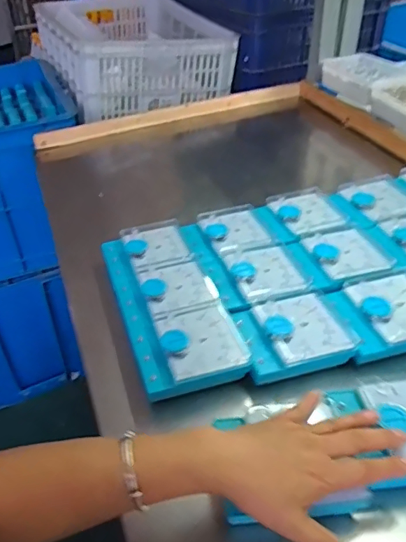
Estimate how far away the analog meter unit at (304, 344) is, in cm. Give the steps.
Edges: (252, 369), (360, 341)
True span ≈ 12.5 cm
Apparent span = √((360 - 252)² + (369 - 341)²) = 112 px
Focal length ≈ 490 px
Distance from the camera = focal length × true span / apparent span = 490 × 12.5 / 112 = 54.7 cm
